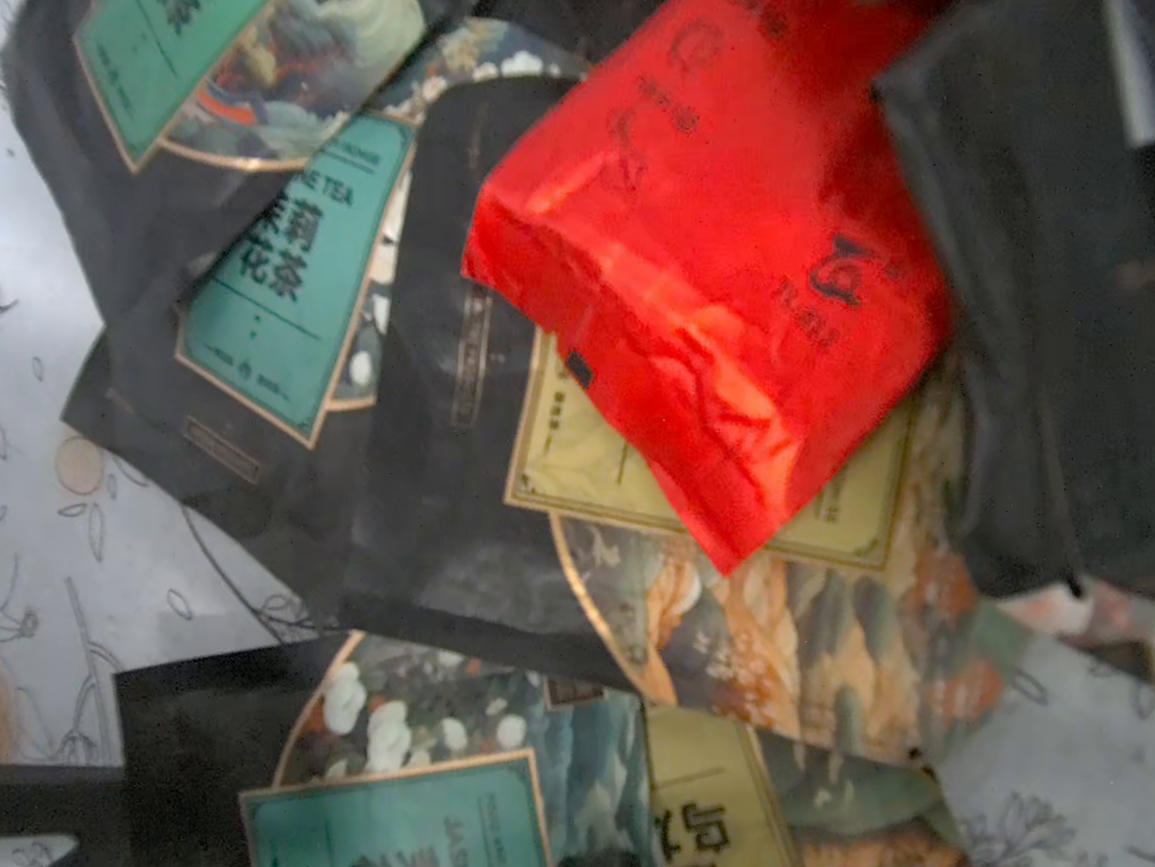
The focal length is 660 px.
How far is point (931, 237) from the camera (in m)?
0.065
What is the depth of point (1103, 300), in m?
0.064
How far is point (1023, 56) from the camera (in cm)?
6.2
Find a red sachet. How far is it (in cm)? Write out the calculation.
Location: (700, 232)
Edge pixels: (609, 60), (920, 372)
Apparent size = √((920 - 609)² + (372 - 60)²) = 441 px
True size ≈ 4.9 cm
Depth = focal length · true size / apparent size = 660 · 4.9 / 441 = 7.3 cm
